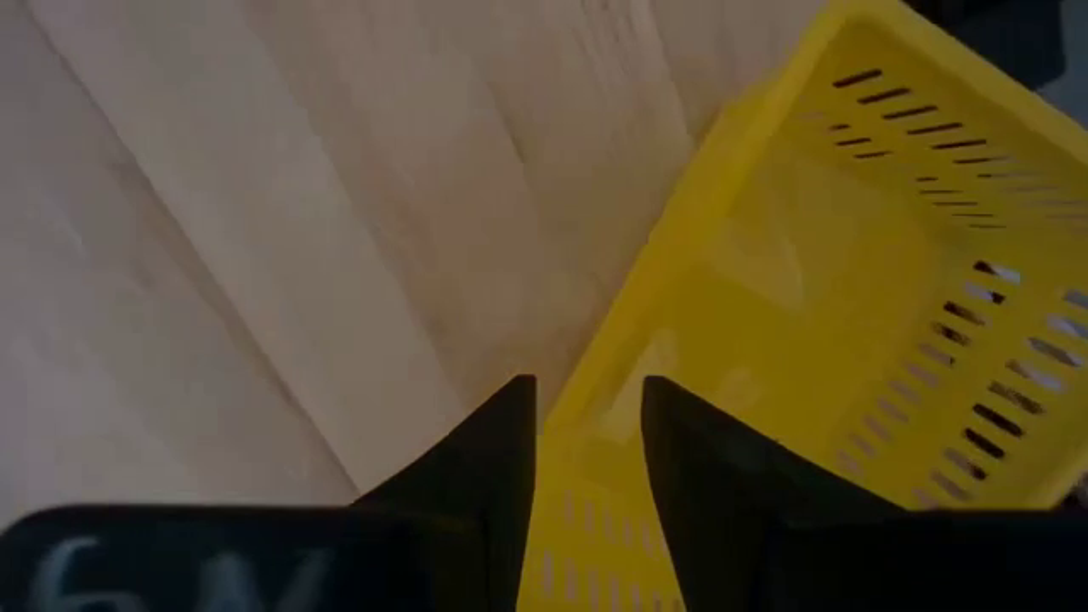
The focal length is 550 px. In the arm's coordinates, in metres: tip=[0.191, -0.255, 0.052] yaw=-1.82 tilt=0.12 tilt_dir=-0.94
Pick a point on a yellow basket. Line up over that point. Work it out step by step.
Yellow basket: at (816, 255)
Where the gripper would land: (562, 308)
Offset right in the image ≈ 0.089 m
Offset up in the image ≈ 0.016 m
Image right, in the arm's axes = (cos(yaw), sin(yaw)) = (cos(-1.82), sin(-1.82)) = (-0.247, -0.969)
Image up, in the arm's axes = (-sin(yaw), cos(yaw)) = (0.969, -0.247)
Move = offset right * image right + offset up * image up = 0.089 * (-0.247, -0.969) + 0.016 * (0.969, -0.247) = (-0.006, -0.090) m
Target = tip + move = (0.191, -0.255) + (-0.006, -0.090) = (0.185, -0.345) m
Length of the move = sqrt((-0.006)^2 + (-0.090)^2) = 0.090 m
Lined up before moving (within 0.02 m)? 0.090 >= 0.02, so no
